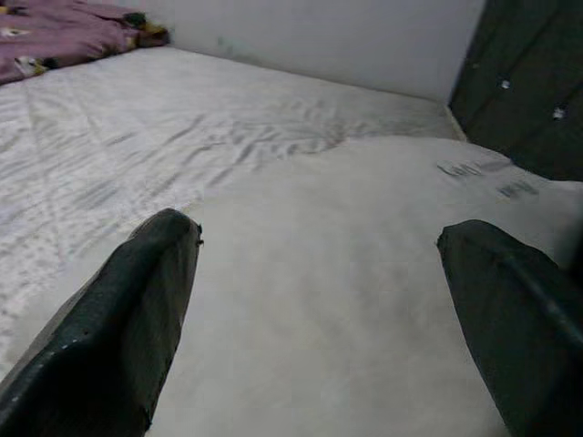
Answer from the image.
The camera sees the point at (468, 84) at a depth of 108.5 centimeters.
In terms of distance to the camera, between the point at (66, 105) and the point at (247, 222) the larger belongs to the point at (66, 105).
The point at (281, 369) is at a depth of 18.1 centimeters.
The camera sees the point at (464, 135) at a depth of 100.1 centimeters.
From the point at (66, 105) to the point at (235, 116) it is 36.2 centimeters.
